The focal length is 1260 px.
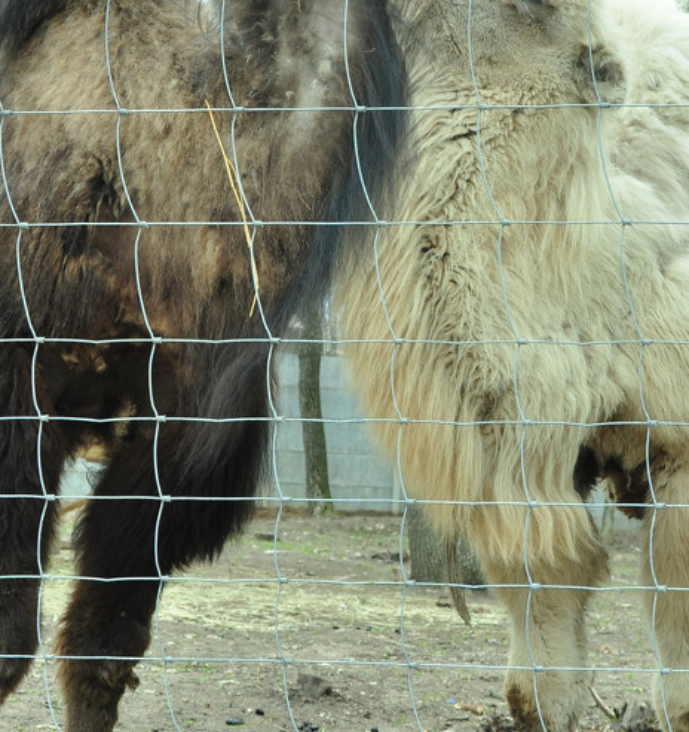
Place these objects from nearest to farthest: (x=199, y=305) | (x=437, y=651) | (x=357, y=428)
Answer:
(x=199, y=305), (x=437, y=651), (x=357, y=428)

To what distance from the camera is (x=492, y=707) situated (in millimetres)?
5479

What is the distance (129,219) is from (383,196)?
2.00 ft

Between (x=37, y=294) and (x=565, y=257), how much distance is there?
4.29 ft

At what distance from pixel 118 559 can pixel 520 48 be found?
173 cm

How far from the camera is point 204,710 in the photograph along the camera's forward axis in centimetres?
524

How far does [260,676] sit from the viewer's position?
5876mm

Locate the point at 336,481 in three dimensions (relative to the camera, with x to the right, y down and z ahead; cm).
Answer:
(-10, 141, 1554)

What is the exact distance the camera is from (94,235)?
9.92ft

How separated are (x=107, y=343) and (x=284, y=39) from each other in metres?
0.85

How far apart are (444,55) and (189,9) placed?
0.70 meters

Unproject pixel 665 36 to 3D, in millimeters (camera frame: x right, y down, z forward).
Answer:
(993, -1017, 3818)

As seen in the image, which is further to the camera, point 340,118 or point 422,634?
point 422,634

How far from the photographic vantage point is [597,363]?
11.0 feet

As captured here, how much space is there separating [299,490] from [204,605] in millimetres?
8275

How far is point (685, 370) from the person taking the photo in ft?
11.3

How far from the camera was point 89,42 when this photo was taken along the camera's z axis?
10.4 feet

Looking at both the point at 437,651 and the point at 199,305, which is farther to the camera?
the point at 437,651

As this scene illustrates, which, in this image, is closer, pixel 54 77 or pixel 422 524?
pixel 54 77

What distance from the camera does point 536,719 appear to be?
11.9 ft

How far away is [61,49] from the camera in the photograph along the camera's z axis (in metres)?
3.21

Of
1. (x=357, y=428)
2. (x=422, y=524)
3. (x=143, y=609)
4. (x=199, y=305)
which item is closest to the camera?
(x=199, y=305)

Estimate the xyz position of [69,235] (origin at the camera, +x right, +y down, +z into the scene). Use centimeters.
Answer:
(-65, -31, 301)
